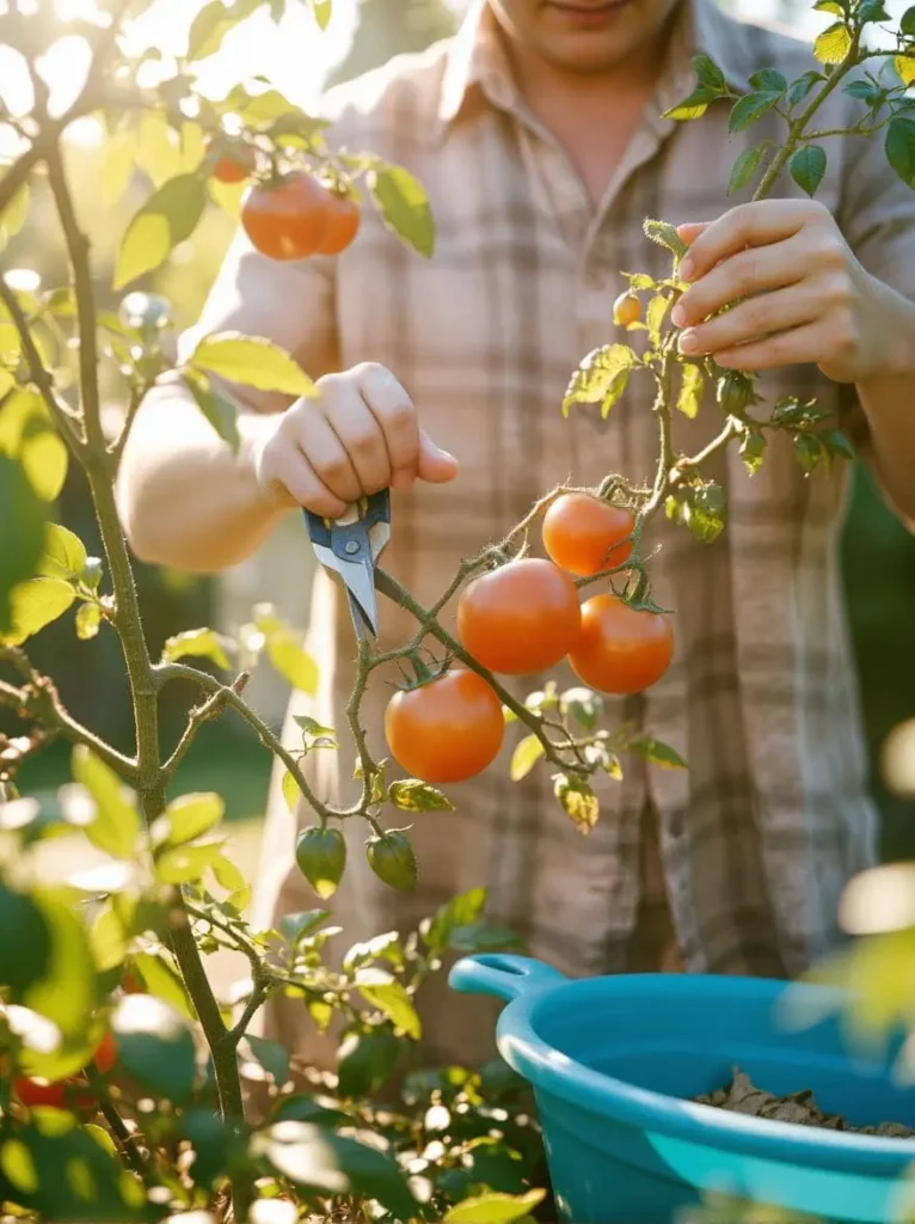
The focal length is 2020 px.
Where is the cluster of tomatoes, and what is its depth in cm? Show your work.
Location: (530, 641)
Edge pixels: (401, 765), (633, 525)
Size in pixels = sqrt((633 - 401)^2 + (765 - 525)^2) = 334 px
Physical size ≈ 18.8 cm
Depth = focal length * physical size / size in pixels = 2020 * 18.8 / 334 = 113.7 cm
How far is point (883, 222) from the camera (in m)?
1.739
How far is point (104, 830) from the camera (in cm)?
87.6
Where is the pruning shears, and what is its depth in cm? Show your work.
Location: (355, 554)
Edge pixels: (351, 506), (361, 641)
Size in pixels = sqrt((361 - 351)^2 + (641 - 506)^2) = 135 px
Physical size ≈ 7.9 cm
Depth = focal length * physical size / size in pixels = 2020 * 7.9 / 135 = 118.2 cm
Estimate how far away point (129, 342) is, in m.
0.984
